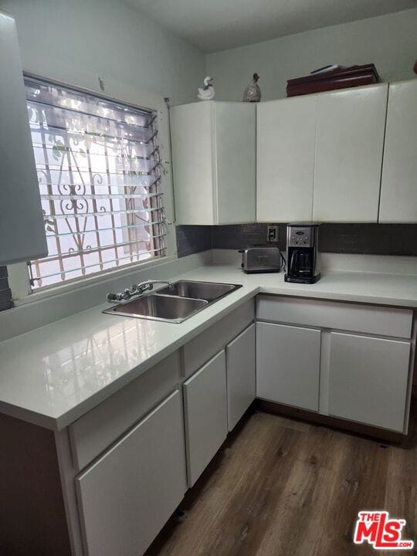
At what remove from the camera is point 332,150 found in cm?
202

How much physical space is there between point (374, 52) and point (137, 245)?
182 centimetres

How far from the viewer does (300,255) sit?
2.05 meters

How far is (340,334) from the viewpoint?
1910 millimetres

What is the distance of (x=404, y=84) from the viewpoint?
1805 mm

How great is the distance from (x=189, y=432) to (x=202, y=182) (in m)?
1.41

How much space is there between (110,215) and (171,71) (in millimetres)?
1060

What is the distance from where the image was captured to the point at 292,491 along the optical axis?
168cm

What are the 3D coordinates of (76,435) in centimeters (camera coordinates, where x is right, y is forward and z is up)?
(-35, 95, -42)

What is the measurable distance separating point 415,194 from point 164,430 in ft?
5.65

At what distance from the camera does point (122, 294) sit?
1783 mm

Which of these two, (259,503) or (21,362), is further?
(259,503)

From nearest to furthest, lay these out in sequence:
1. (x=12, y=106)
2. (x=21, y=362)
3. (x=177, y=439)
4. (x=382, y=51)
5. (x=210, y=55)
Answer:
(x=12, y=106) → (x=21, y=362) → (x=177, y=439) → (x=382, y=51) → (x=210, y=55)

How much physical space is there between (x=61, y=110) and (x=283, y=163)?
127 cm

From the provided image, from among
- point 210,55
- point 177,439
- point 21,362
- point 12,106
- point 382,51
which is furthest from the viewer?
point 210,55

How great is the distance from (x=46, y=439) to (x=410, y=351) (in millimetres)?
1670

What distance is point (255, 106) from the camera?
218 centimetres

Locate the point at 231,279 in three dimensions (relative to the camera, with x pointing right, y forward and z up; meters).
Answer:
(0.14, 2.19, -0.01)

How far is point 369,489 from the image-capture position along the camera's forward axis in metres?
1.67

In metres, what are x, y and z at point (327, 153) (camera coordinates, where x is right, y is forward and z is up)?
(0.68, 2.03, 0.72)

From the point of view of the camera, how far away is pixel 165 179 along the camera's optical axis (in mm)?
2205

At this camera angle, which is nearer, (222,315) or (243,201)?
(222,315)

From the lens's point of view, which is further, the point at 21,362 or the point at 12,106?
the point at 21,362
